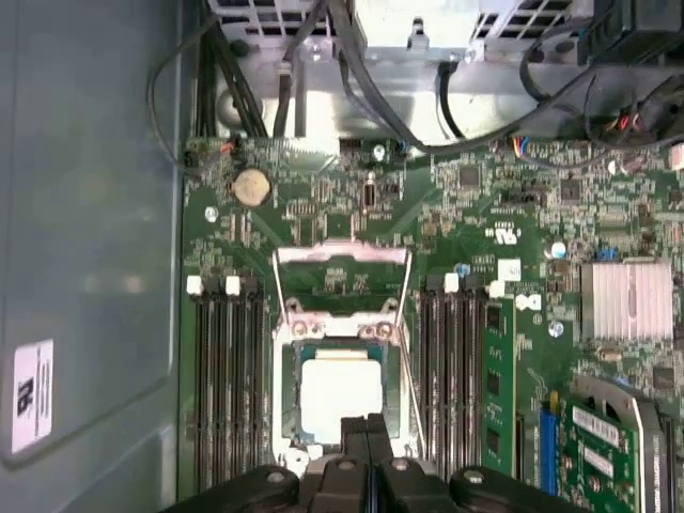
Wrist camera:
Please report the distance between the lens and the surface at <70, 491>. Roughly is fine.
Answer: It's roughly 14 centimetres from the lens.
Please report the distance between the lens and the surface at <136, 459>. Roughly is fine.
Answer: It's roughly 19 centimetres from the lens.
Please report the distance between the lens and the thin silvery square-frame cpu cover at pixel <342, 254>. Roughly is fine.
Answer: It's roughly 24 centimetres from the lens.
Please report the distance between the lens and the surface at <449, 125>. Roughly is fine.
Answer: It's roughly 25 centimetres from the lens.
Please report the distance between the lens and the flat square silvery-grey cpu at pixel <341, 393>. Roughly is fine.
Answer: It's roughly 23 centimetres from the lens.
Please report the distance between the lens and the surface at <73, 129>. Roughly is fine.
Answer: It's roughly 14 centimetres from the lens.
